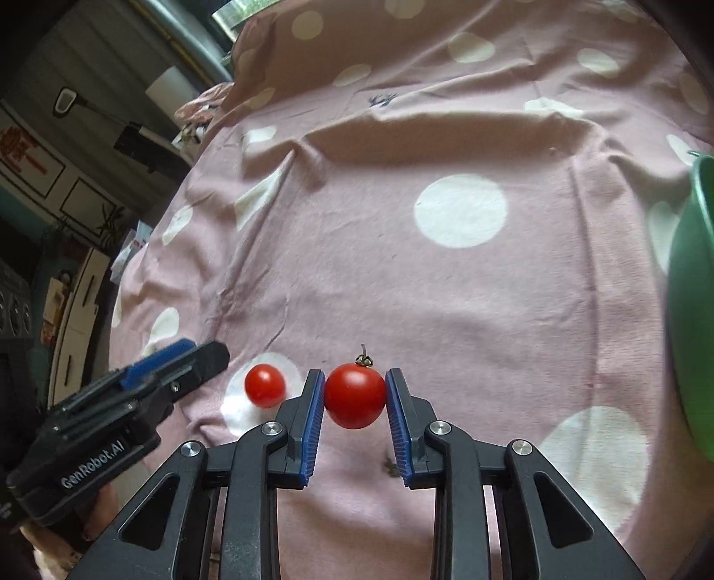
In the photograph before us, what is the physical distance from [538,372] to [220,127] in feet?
2.04

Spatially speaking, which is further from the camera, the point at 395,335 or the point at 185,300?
the point at 185,300

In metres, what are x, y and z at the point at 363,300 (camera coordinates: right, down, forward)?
(0.004, -0.004, 0.178)

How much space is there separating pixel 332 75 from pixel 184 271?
401 mm

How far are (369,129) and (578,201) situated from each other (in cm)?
18.2

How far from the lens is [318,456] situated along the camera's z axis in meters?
0.14

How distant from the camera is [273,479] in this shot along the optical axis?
6.5cm

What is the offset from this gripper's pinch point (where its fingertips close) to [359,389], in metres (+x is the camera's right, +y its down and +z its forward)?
(0.000, -0.002, -0.019)

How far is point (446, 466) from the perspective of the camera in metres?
0.06

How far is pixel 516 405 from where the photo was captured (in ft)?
0.39

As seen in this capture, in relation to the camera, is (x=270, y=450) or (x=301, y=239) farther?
(x=301, y=239)

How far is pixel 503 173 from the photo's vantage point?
0.17 m

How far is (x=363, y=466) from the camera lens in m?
0.13

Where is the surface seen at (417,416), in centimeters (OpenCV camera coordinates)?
(2.1, 3.8, 8.9)

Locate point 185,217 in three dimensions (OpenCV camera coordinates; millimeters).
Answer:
(-249, -130, 330)

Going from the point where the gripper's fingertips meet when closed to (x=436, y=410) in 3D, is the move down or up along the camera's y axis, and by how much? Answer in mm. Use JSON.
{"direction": "down", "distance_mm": 18}

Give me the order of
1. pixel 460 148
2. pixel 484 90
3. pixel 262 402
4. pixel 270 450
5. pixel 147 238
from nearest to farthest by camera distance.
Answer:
1. pixel 270 450
2. pixel 262 402
3. pixel 460 148
4. pixel 484 90
5. pixel 147 238

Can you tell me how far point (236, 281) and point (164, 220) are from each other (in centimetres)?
31.3

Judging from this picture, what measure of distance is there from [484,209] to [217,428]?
9.20 inches

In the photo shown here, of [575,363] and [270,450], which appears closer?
[270,450]

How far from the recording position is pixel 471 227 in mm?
167

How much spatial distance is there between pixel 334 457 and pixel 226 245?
216 mm

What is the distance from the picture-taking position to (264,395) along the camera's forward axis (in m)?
0.16

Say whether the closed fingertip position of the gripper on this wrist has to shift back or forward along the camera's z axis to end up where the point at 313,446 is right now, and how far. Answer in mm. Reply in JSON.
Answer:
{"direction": "back", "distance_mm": 47}

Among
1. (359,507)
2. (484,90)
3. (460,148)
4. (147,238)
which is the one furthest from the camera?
(147,238)

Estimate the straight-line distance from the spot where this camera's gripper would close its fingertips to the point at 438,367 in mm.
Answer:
46

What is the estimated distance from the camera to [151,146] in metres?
0.84
